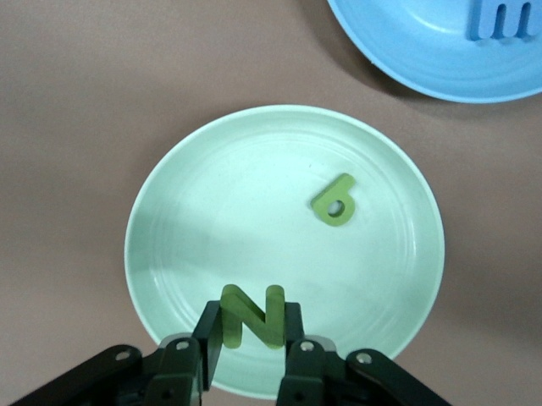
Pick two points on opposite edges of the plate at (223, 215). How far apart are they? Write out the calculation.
True span ≈ 18.8 cm
Edges: (130, 216), (443, 240)
Span in the image = √((443 - 130)² + (240 - 216)²) = 314 px
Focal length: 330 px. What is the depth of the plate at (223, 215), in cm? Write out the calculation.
Distance from the camera = focal length × true span / span in the image = 330 × 18.8 / 314 = 19.8 cm
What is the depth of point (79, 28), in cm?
18.9
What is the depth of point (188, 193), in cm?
20.6
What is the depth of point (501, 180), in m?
0.219
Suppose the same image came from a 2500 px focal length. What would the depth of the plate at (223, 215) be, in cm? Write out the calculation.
Distance from the camera = focal length × true span / span in the image = 2500 × 18.8 / 314 = 149.7 cm
